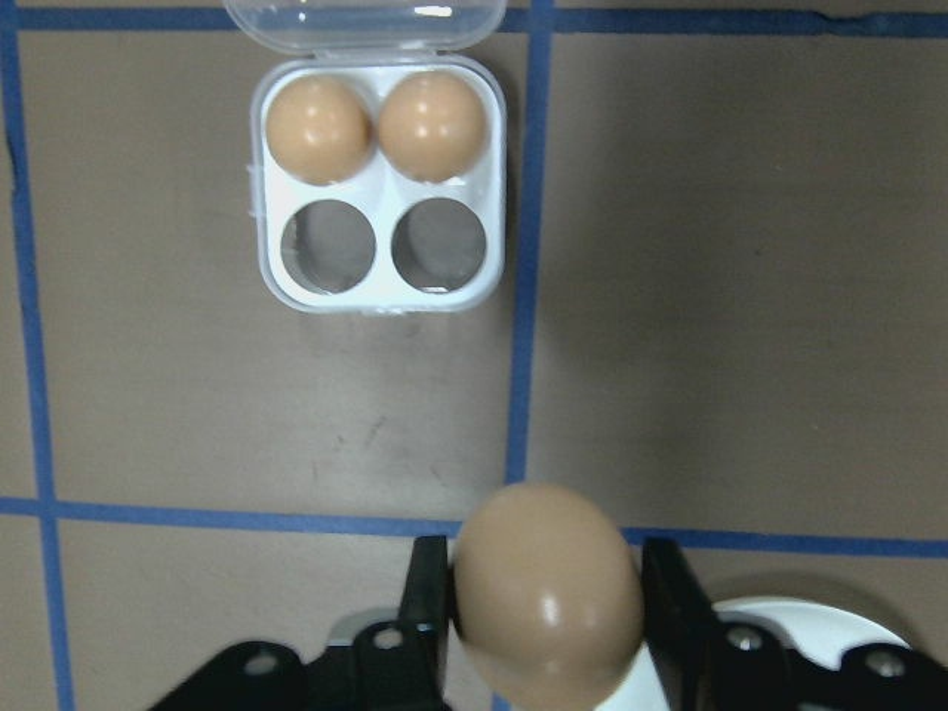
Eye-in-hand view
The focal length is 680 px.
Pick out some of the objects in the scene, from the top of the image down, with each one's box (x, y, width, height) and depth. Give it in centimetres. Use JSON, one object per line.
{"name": "clear plastic egg carton", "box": [225, 0, 282, 314], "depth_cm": 28.4}
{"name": "white plate", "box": [597, 597, 310, 114], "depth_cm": 33.3}

